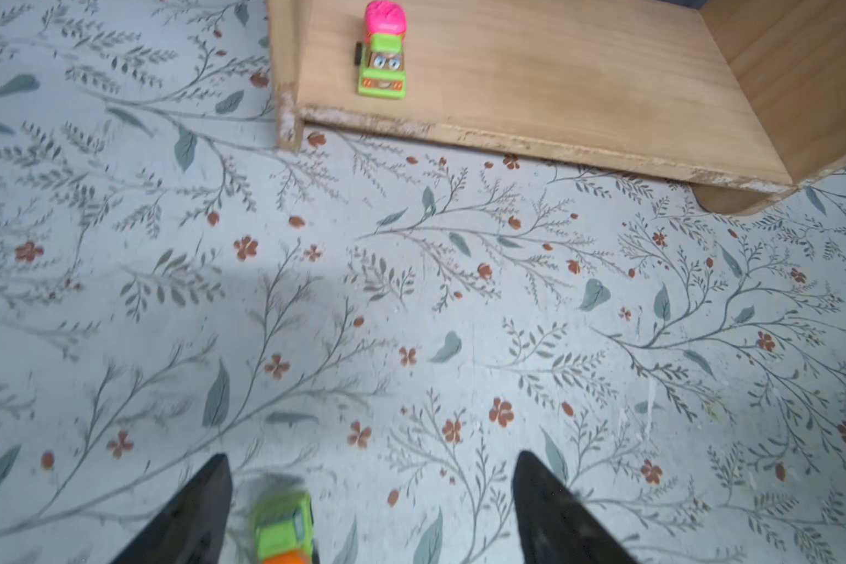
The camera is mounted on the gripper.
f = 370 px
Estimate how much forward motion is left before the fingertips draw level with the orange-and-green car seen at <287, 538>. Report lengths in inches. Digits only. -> 1.5
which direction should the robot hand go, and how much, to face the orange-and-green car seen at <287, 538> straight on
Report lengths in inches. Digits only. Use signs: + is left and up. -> 1.5, -3.7
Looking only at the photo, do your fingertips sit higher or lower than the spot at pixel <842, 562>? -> higher
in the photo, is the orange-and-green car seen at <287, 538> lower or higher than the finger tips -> lower
